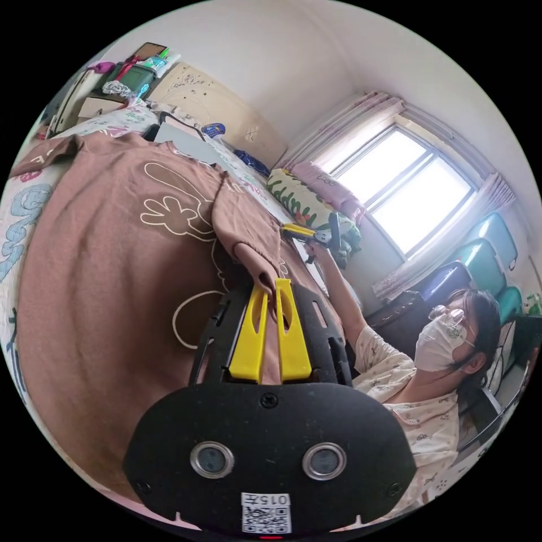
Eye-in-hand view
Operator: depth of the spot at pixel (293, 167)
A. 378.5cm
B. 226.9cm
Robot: B.
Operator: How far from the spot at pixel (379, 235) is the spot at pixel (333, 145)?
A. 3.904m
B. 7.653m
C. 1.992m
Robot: C.
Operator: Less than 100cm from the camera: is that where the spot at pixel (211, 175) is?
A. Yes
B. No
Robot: A.
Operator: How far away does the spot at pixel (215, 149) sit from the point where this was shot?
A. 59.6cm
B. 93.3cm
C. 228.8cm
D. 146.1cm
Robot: D.
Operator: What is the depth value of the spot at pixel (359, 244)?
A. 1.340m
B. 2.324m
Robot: B.
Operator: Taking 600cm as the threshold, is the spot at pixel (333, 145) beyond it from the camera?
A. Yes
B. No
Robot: B.
